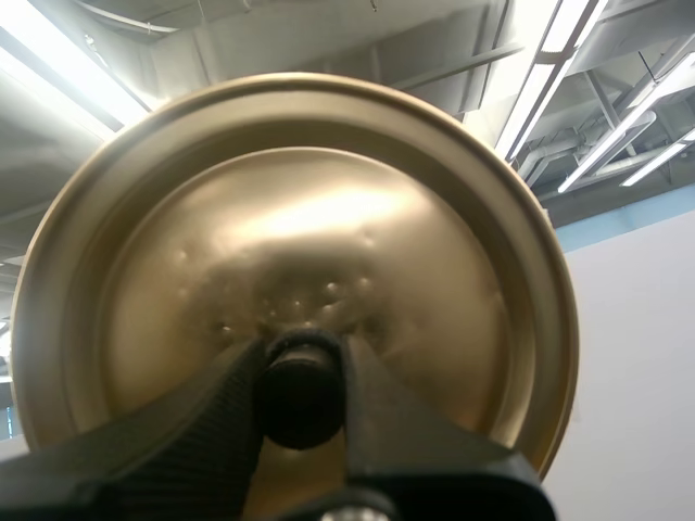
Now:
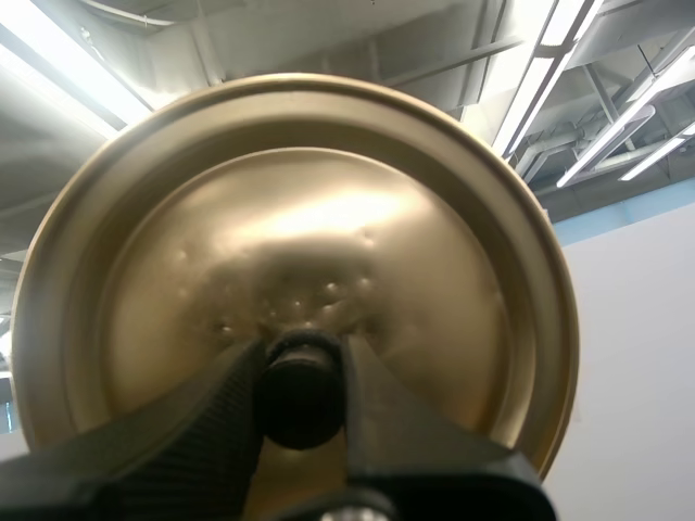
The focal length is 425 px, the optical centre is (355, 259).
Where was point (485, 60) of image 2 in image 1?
[486, 66]
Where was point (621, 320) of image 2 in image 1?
[624, 327]
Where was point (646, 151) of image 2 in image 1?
[647, 157]
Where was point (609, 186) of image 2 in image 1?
[611, 191]
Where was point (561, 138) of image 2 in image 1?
[563, 144]
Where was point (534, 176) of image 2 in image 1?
[536, 181]
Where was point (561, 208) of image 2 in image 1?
[563, 214]
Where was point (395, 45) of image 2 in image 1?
[397, 51]
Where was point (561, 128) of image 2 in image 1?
[563, 134]
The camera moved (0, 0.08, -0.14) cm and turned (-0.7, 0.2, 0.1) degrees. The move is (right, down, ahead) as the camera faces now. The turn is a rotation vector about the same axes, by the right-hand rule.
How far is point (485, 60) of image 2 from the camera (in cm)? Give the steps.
Match in image 1: (486, 66)
Lens distortion: small
With the camera's turn undone = (486, 66) rotated by (0.7, -0.2, -0.1) degrees = (485, 60)
Disparity in x = 485 - 485 = 0 px, too small to triangulate
Depth by eye: about 257.3 cm
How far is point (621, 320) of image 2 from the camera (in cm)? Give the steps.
Match in image 1: (624, 327)
Lens distortion: small
With the camera's turn undone = (624, 327) rotated by (0.7, -0.2, -0.1) degrees = (622, 321)
Disparity in x = 622 - 621 = 1 px, too small to triangulate
Depth by eye: about 45.7 cm
